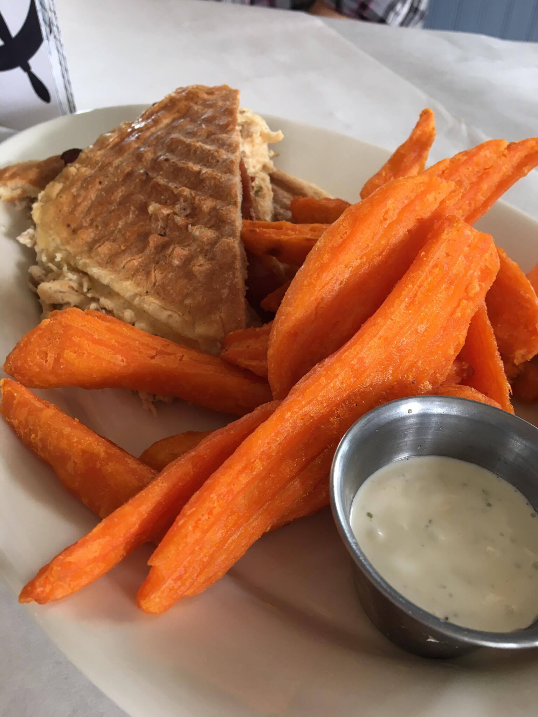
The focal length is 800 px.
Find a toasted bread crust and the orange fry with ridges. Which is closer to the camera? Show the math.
Toasted bread crust: at (160, 214), depth ≈ 22.9 cm
Orange fry with ridges: at (327, 413), depth ≈ 17.2 cm
Compare the depths: 17.2 < 22.9
Answer: orange fry with ridges
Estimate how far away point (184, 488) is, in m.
0.169
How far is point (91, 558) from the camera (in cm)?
16.0
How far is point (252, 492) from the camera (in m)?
0.166
